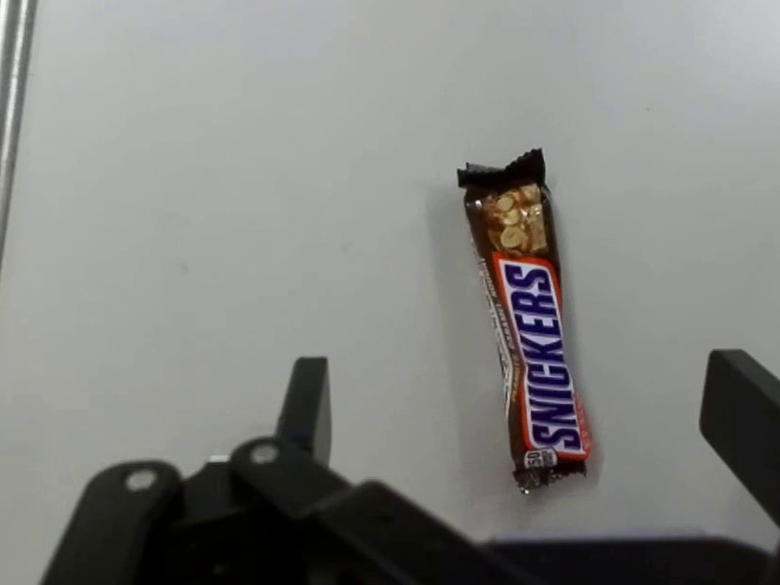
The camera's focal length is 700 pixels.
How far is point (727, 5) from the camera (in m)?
0.270
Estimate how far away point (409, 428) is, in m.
0.289
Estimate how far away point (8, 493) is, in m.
0.285
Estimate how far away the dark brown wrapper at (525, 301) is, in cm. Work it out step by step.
Physical span ≈ 12.3 cm
Edge pixels: (500, 168), (559, 477)
Span in the image = √((559 - 500)² + (477 - 168)²) = 315 px
Distance = focal length · physical span / span in the image = 700 · 12.3 / 315 = 27.3 cm
